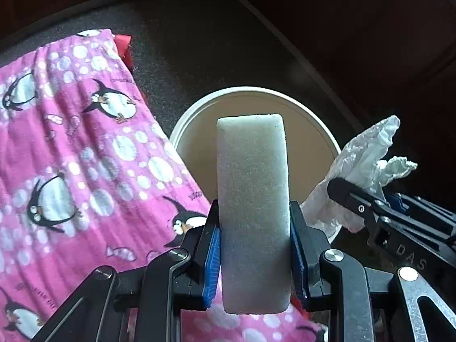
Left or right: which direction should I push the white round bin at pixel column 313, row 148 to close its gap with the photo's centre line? left
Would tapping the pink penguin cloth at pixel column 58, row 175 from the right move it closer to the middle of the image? no
